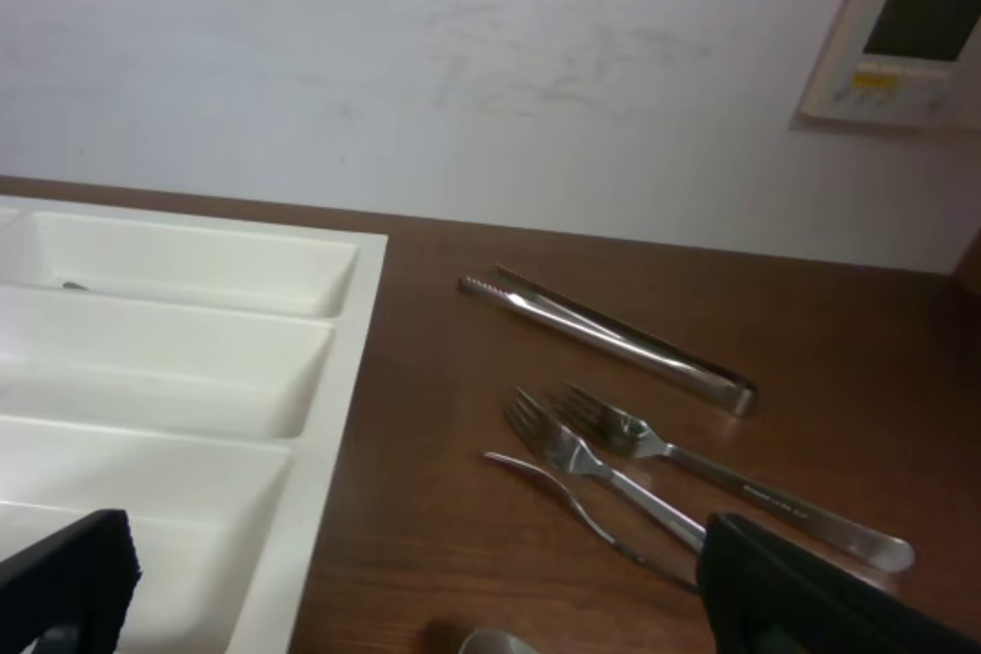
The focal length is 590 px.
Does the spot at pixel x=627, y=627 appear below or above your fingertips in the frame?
below
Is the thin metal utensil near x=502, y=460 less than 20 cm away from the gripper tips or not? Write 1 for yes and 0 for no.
0
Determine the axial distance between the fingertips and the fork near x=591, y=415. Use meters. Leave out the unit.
0.234
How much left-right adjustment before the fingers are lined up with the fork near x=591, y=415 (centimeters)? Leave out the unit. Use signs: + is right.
10.9
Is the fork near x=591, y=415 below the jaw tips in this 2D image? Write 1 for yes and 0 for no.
0
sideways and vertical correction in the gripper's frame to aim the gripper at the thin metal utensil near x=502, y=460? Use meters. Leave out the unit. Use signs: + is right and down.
[0.050, 0.134]
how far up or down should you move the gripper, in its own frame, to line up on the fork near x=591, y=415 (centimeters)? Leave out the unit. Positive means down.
12.8
